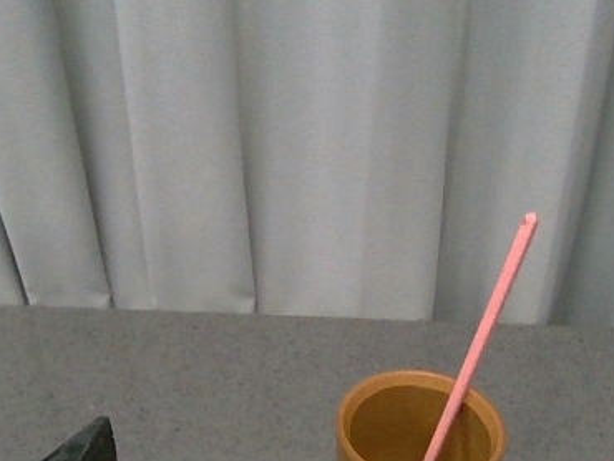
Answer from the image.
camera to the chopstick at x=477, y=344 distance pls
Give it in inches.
~12.8 in
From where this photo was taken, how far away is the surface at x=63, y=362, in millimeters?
~567 mm
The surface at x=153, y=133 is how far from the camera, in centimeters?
~54.1 cm
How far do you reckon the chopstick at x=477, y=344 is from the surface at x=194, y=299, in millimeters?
~362 mm
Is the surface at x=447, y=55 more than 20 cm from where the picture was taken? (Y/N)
Y
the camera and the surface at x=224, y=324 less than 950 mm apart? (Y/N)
Y
